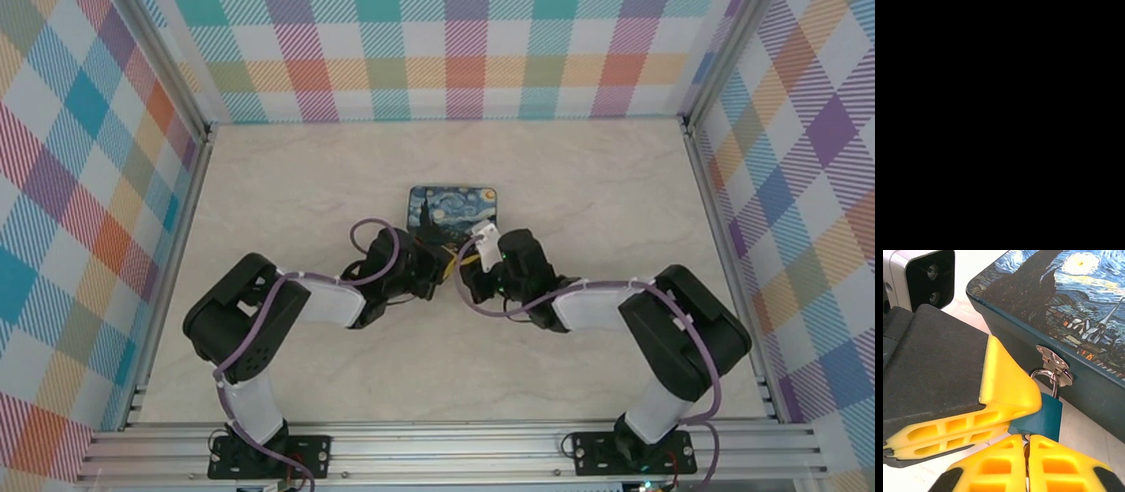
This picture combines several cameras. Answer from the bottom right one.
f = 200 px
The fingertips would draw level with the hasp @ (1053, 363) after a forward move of 3.4 centimeters.
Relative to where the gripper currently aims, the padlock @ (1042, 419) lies 0.7 centimeters right and 0.9 centimeters up.
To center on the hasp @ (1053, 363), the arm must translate right.
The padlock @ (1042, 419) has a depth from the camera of 9.7 centimeters.
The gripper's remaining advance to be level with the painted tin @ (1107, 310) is 4.0 centimeters.
